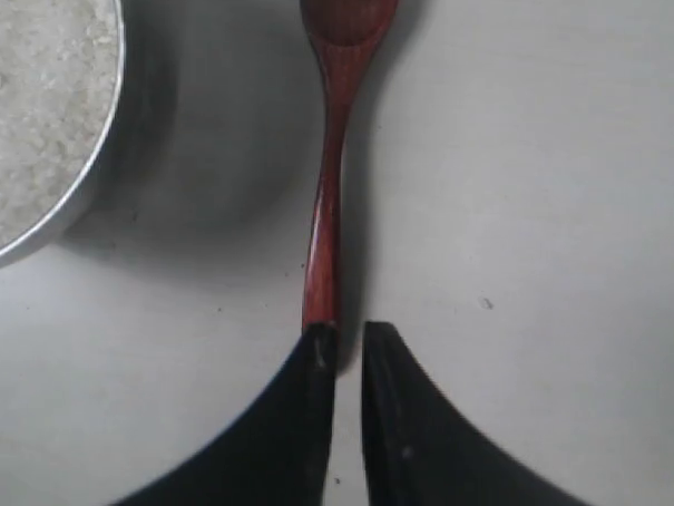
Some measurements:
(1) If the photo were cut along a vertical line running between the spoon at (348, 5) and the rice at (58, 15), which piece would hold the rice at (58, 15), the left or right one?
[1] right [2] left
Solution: 2
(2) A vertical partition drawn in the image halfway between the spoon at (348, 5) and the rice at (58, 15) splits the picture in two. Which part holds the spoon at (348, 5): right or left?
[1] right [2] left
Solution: 1
